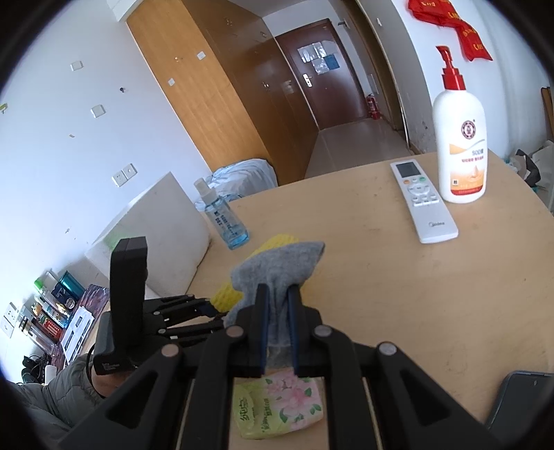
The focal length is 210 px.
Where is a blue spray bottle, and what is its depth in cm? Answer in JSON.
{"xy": [229, 227], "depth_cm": 33.3}
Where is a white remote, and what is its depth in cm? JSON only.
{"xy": [433, 222], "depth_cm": 18.5}
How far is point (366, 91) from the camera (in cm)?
279.6
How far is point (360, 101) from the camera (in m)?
2.98
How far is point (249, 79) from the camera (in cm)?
148.3
